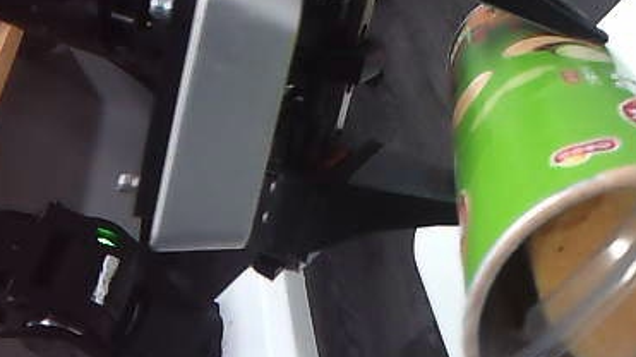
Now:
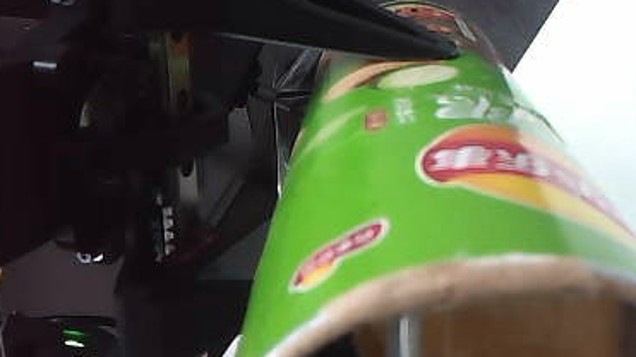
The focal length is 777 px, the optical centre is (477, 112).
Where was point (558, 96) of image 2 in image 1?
hidden
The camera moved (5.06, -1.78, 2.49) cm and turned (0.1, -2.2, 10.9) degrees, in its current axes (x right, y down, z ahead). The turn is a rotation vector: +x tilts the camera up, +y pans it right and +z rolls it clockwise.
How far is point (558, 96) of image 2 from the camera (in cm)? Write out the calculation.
In image 1: hidden, so can't triangulate
Estimated depth: about 53.7 cm
